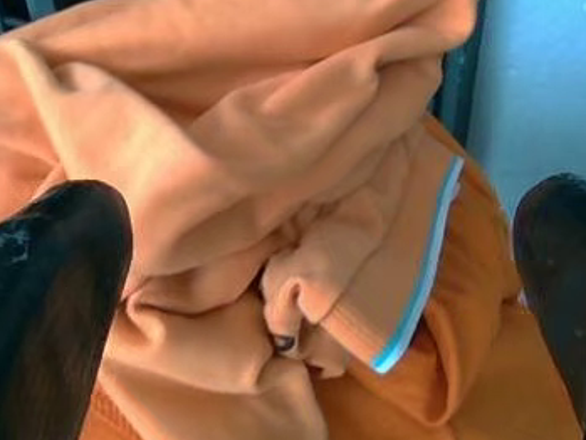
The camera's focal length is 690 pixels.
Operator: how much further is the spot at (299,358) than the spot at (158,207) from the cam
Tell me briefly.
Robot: Close to 35 mm.
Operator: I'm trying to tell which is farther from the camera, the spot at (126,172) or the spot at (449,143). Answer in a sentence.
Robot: It's the spot at (449,143).
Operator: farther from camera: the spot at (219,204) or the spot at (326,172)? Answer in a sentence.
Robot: The spot at (326,172) is further.
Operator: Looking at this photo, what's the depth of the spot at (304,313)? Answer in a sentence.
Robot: It's roughly 185 mm from the lens.
